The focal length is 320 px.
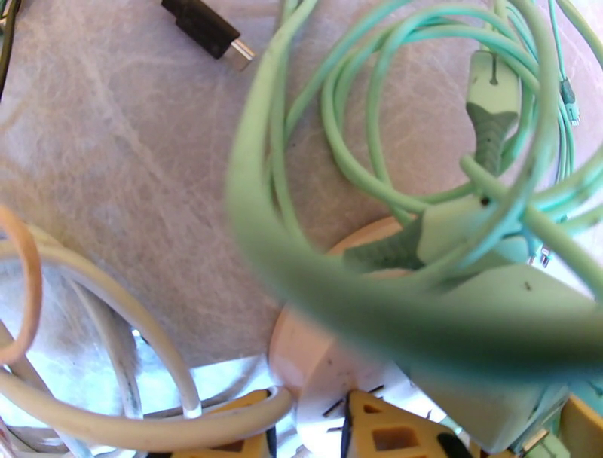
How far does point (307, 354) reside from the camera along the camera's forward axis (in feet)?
0.268

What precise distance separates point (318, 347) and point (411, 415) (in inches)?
1.25

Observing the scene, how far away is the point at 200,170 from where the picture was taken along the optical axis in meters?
0.074

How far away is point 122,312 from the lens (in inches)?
2.81

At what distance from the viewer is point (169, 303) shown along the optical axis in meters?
0.084

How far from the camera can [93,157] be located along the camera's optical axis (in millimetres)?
63

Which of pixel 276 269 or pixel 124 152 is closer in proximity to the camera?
pixel 124 152

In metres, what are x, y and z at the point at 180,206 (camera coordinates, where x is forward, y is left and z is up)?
(0.076, 0.031, 0.009)

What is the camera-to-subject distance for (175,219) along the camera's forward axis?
0.077m

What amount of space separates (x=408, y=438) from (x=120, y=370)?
0.280 feet

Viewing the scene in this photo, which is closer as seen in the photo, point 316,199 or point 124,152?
point 124,152

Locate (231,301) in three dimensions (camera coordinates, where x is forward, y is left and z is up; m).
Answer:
(0.091, 0.021, -0.018)

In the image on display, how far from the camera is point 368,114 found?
83mm

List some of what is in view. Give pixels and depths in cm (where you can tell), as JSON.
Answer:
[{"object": "round beige socket", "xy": [316, 362], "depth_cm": 7.8}, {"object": "black USB connector", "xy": [207, 31], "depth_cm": 5.7}, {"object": "mint-green plug block", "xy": [503, 290]}]

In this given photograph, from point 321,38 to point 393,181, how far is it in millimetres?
49

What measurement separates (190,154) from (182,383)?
0.066 meters

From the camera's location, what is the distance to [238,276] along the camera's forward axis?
89mm
